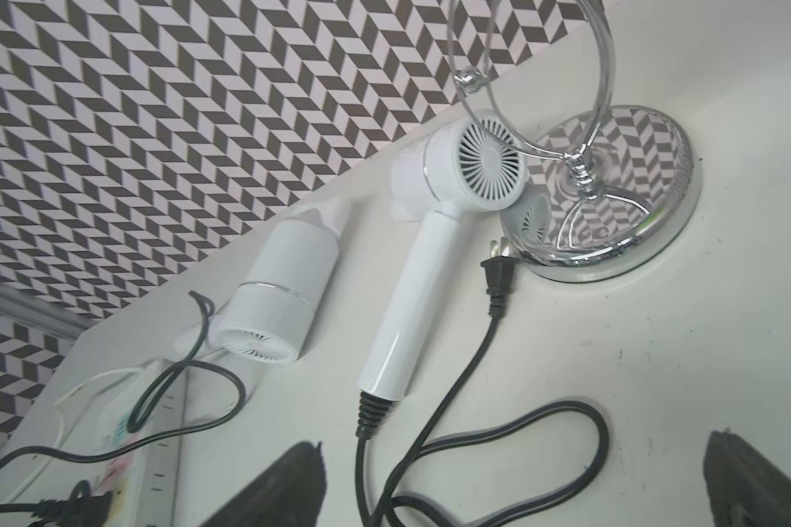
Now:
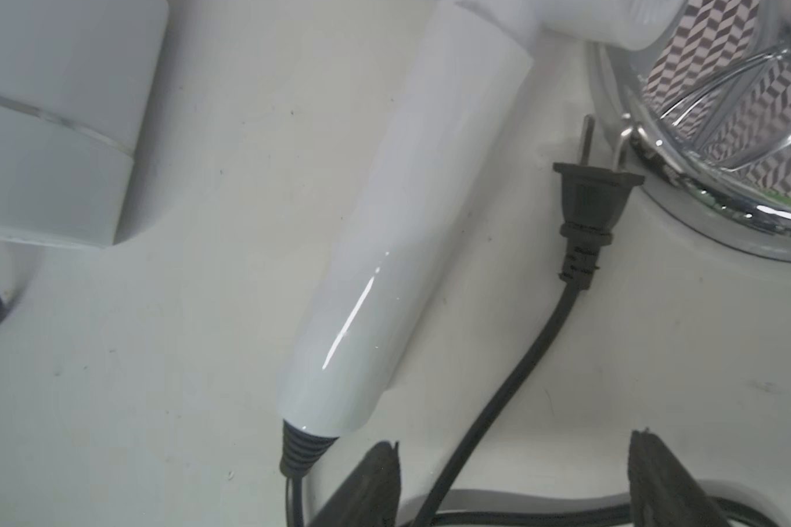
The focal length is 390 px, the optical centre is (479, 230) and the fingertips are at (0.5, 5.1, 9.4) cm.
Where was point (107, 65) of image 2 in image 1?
[313, 272]
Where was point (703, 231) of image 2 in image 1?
[557, 279]
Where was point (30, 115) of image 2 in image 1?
[286, 291]
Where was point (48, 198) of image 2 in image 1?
[283, 322]
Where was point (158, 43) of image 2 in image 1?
[332, 264]
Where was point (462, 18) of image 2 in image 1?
[433, 216]
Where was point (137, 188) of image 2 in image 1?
[313, 329]
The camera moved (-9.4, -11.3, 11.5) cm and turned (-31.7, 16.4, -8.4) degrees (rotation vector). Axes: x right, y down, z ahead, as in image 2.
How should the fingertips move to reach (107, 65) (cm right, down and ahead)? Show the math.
Match in image 1: (313, 272)
Lens distortion: small, but non-square pixels can throw off triangulation
Depth by eye ≈ 14.6 cm
Right of the camera ≈ -14.0 cm
Down from the camera ≈ -5.8 cm
From the fingertips = (right, down, depth) - fingertips = (-14.0, -5.8, 14.6) - (0.5, 5.1, 9.4) = (-14.5, -10.9, 5.2) cm
If I closed now, would that point be between the fingertips? no
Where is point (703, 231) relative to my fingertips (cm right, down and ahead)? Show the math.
Match in image 1: (557, 279)
Lens distortion: small
Corrected for the turn = (557, 279) rotated by (31.7, -16.4, 8.4) degrees = (452, 56)
Shift in x = 452 - 703 = -251 px
Pixels from centre = 452 - 479 = -27 px
Depth = (focal length × move right - pixels from centre × move ahead) / shift = (390 × (-9.4) - (-27) × 11.5) / (-251) = (-3666 - (-310.5)) / (-251) = -3355.5 / (-251) = 13.4 cm
Right of the camera = (x - centre x) × depth / focal length = (703 - 479) × 13.4 / 390 = 7.7 cm
Down from the camera = (y - centre y) × depth / focal length = (231 - 230) × 13.4 / 390 = 0.0 cm
From the fingertips = (right, down, depth) - fingertips = (7.7, 0.0, 13.4) - (0.5, 5.1, 9.4) = (7.2, -5.1, 4.0) cm
If I closed now, would that point be between the fingertips? no
